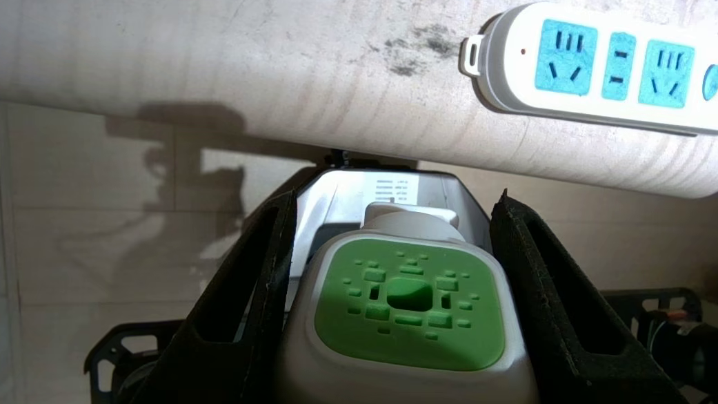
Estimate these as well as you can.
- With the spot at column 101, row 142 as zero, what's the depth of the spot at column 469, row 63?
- about -0.618 meters
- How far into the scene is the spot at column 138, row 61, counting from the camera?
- about 0.214 meters
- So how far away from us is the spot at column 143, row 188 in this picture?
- about 0.900 meters
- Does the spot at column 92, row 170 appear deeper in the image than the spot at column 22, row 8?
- yep
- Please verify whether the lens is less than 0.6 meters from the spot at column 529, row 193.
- nope
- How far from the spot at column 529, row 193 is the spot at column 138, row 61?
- about 1.045 meters
